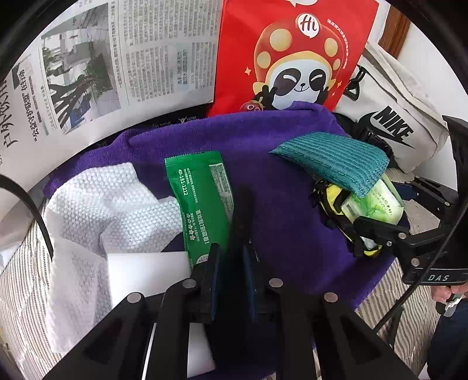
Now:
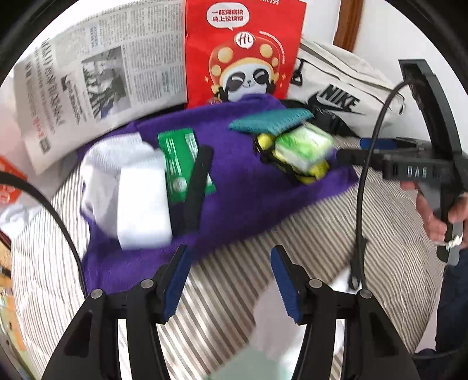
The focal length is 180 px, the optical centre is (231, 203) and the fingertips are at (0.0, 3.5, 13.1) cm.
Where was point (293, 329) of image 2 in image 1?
out of view
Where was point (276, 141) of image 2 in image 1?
[349, 197]
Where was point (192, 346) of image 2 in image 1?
out of view
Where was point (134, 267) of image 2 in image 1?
out of view
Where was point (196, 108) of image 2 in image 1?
[227, 116]
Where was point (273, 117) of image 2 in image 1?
[349, 160]
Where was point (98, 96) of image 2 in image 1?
[65, 90]
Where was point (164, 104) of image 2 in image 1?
[176, 104]
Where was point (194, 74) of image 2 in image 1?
[229, 61]
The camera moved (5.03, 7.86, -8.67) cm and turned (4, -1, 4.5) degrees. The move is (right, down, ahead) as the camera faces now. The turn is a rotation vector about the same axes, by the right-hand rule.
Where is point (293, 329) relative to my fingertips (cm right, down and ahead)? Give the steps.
Match in image 1: out of view, so can't triangulate
Depth by eye ≈ 13.6 cm
Right of the camera ≈ 6.1 cm
Down from the camera ≈ 12.3 cm
Offset = (right, down, depth) - fingertips = (6.1, 12.3, 13.6) - (0.0, 3.5, 13.1) = (6.1, 8.8, 0.5) cm
Between the fingers? no
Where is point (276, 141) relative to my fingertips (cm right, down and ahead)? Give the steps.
Match in image 1: (349, 197)
Lens distortion: too large to triangulate
Depth by eye ≈ 22.1 cm
Right of the camera ≈ 6.0 cm
Down from the camera ≈ -8.2 cm
Offset = (right, down, depth) - fingertips = (6.0, -8.2, 22.1) - (0.0, 3.5, 13.1) = (6.0, -11.7, 9.0) cm
Between the fingers? no
